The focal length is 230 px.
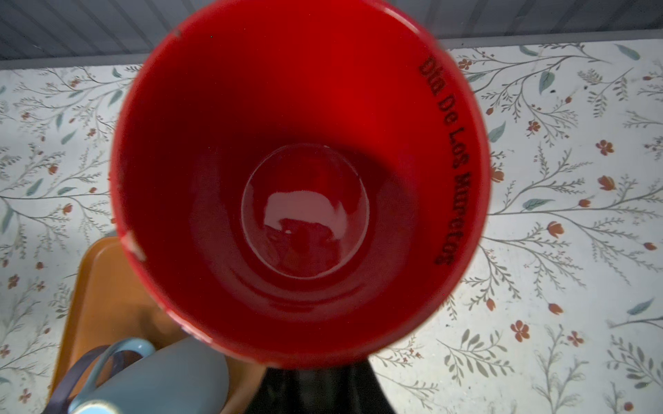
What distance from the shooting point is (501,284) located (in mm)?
236

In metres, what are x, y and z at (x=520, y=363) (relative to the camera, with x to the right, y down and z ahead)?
(0.189, 0.142, 0.218)

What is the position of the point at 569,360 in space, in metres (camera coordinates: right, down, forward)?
(0.230, 0.136, 0.214)

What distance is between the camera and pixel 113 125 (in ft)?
1.165

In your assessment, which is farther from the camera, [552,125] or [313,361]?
[552,125]

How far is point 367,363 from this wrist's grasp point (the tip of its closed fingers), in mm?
31

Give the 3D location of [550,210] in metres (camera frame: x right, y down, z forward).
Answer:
(0.247, 0.009, 0.247)

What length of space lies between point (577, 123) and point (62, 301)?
0.655m

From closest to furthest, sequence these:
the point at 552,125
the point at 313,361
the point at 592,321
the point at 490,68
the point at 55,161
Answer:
the point at 313,361, the point at 592,321, the point at 552,125, the point at 490,68, the point at 55,161

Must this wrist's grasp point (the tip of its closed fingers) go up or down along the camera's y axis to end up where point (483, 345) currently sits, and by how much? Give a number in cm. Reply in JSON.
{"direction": "down", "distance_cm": 8.0}

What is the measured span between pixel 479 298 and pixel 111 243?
0.436 meters

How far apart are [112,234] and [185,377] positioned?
21.9 cm

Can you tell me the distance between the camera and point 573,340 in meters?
0.217

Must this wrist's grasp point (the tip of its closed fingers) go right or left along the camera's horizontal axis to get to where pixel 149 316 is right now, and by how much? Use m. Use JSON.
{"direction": "left", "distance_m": 0.197}

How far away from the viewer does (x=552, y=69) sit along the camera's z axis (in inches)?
11.27

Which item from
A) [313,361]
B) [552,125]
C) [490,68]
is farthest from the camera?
[490,68]

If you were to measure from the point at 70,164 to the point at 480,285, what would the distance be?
565 mm

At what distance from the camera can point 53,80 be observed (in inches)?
15.61

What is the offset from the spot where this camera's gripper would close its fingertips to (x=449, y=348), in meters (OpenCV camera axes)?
(0.129, 0.085, 0.133)

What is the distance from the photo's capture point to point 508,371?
0.217 m

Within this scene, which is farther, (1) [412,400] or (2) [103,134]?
(2) [103,134]

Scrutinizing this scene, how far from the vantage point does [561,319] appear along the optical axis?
22.2cm

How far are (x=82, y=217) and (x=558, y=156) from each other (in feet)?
1.983

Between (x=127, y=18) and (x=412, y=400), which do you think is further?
(x=127, y=18)

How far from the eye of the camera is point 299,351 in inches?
2.22

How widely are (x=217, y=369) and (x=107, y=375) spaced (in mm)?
142

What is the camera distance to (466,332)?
22.9 centimetres
